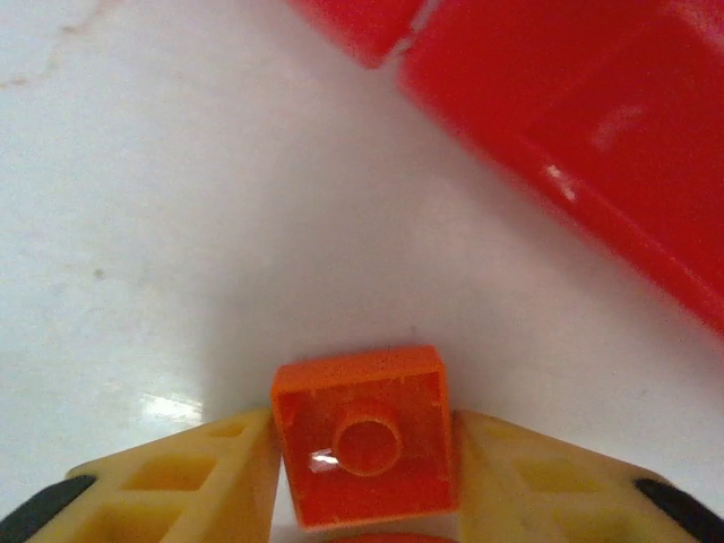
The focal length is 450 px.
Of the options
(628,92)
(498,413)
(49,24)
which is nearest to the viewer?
(628,92)

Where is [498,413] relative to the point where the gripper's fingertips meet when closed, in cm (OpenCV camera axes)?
(2.9, -0.3, 0.3)

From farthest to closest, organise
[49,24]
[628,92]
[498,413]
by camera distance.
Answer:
[498,413] → [49,24] → [628,92]

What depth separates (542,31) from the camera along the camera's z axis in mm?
41

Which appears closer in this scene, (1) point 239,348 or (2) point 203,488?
(2) point 203,488

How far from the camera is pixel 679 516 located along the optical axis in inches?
2.20

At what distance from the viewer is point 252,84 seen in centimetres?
8.0

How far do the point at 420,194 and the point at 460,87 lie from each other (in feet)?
0.118

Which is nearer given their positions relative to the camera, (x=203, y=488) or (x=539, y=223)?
(x=203, y=488)

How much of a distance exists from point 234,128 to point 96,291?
0.043m

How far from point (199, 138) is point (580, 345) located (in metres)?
0.087

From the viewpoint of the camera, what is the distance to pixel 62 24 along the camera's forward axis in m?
0.077

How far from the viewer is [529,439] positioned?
77mm

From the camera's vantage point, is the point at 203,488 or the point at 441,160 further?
the point at 441,160

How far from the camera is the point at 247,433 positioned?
7.8 centimetres

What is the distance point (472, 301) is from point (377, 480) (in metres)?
0.041

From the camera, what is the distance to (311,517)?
88 mm

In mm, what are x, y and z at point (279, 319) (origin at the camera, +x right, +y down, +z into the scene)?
(-16, 10, 91)

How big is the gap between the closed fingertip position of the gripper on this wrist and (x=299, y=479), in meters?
0.017

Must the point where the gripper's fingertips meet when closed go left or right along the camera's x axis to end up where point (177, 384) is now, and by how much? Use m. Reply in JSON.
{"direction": "left", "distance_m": 0.040}

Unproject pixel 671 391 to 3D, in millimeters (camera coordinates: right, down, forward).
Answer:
(68, 26, 97)

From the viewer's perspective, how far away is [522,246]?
3.47 inches

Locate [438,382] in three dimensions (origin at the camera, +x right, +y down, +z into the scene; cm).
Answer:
(1.5, 2.1, 8.4)

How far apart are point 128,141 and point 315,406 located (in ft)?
0.200

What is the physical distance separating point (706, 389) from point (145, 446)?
114 millimetres

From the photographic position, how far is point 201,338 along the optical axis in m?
0.091
